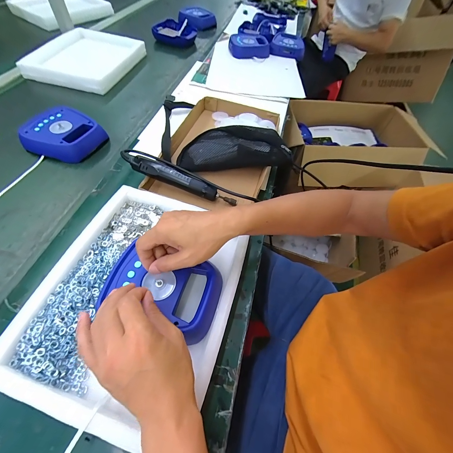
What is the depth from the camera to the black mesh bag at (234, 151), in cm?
55.4
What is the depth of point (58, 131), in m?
0.540
